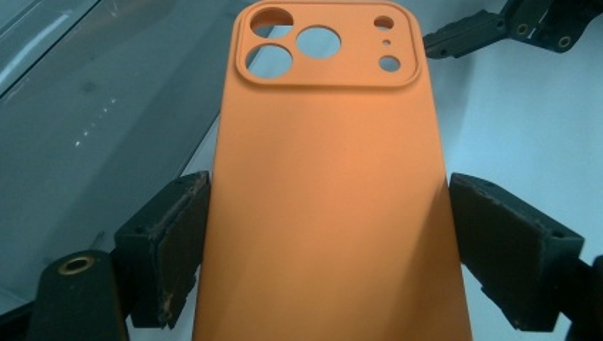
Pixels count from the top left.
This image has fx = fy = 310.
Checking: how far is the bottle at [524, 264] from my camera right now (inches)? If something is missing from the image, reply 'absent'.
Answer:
absent
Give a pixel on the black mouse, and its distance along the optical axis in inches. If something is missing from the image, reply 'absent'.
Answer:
absent
